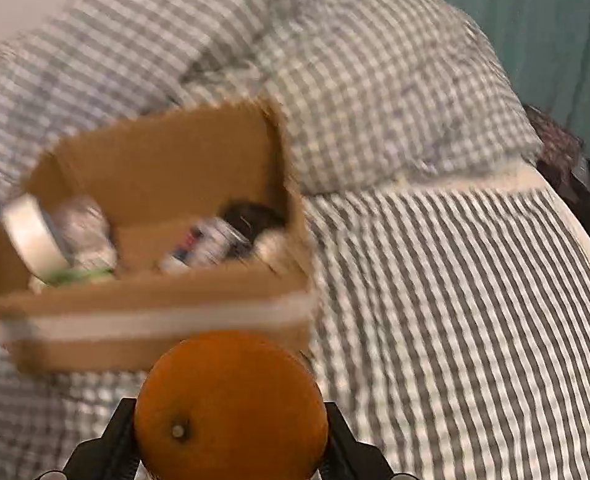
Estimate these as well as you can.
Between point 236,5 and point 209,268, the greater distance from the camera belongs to point 236,5.
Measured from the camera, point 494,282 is 38.0 centimetres away.
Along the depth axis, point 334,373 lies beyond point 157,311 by 8.1 centimetres.
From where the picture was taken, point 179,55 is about 36.7 centimetres away.
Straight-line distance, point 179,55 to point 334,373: 36.0 centimetres.
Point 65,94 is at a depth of 35.2 centimetres.
